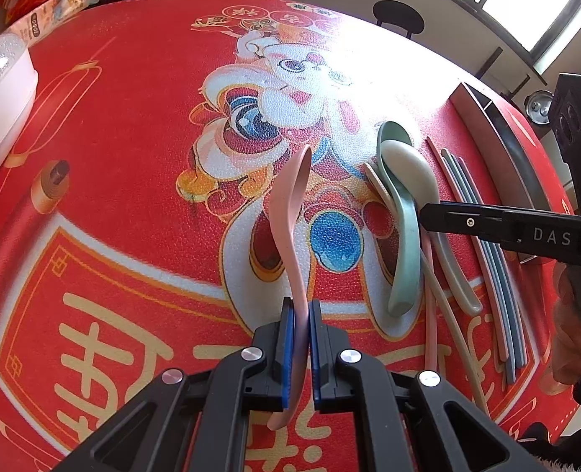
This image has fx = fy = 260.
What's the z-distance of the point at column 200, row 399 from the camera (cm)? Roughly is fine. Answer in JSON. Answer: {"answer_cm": 6}
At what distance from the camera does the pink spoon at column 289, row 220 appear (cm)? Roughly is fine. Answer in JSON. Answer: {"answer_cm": 12}
